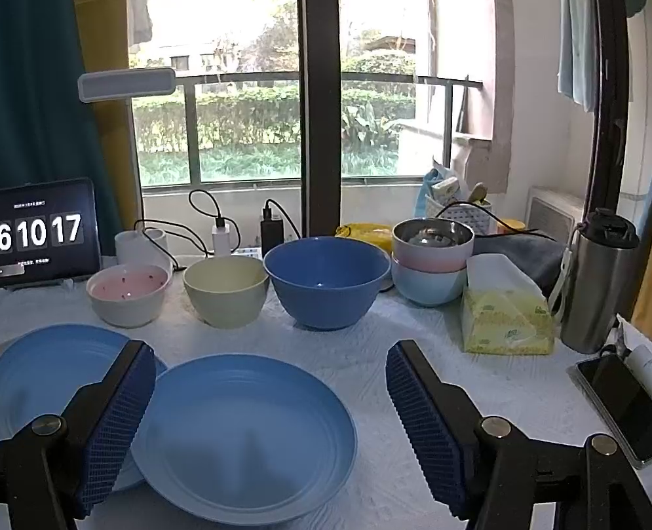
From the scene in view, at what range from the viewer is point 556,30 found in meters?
1.946

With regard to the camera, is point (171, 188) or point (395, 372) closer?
point (395, 372)

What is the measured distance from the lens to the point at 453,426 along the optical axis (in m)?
0.081

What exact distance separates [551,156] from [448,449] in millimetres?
2758

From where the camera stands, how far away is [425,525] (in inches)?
10.36

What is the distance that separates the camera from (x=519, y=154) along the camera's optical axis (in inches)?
89.40

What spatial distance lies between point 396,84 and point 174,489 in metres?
2.341

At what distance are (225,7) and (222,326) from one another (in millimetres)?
1451

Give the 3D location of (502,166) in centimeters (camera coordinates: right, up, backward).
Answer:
(111.6, 58.8, -228.9)

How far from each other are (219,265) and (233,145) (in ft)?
5.610

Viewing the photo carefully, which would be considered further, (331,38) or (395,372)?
(331,38)

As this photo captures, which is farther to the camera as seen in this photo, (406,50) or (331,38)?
(406,50)

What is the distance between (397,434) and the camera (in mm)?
357

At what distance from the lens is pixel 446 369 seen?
44.3cm

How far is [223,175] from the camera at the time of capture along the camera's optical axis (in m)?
2.177

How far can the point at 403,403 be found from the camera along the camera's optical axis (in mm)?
107

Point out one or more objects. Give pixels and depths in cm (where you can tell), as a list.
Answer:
- pale yellow bowl [226,290]
- tablet clock [34,235]: 55.6 cm
- pink-lined bowl [128,292]
- large blue bowl [327,281]
- tissue pack [504,320]: 45.5 cm

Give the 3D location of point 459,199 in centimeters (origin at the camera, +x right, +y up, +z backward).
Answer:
(23.3, 10.9, -66.6)
